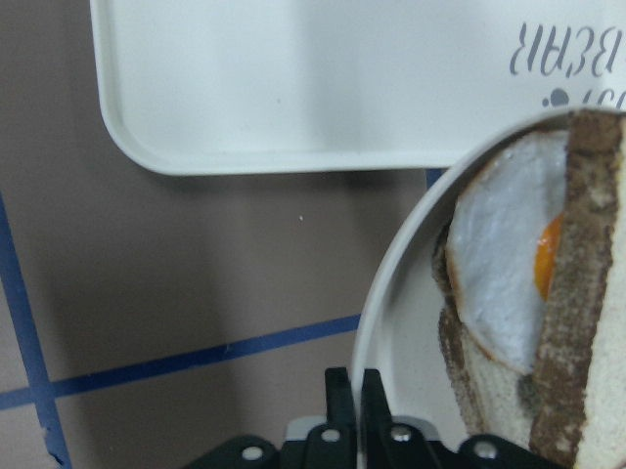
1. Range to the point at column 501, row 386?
around 6.7 inches
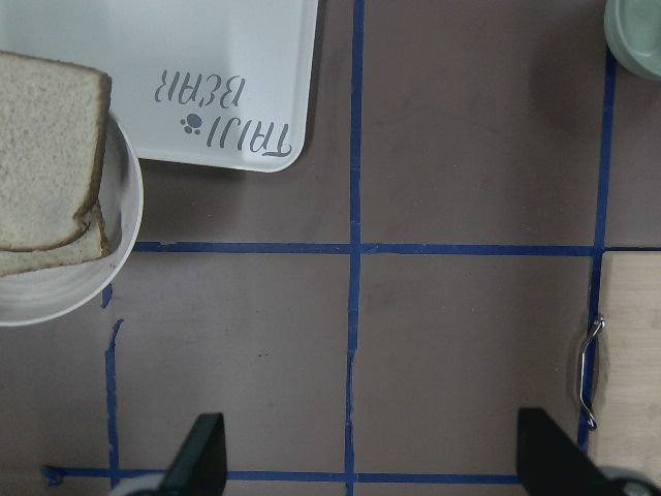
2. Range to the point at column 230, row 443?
around 19.4 inches
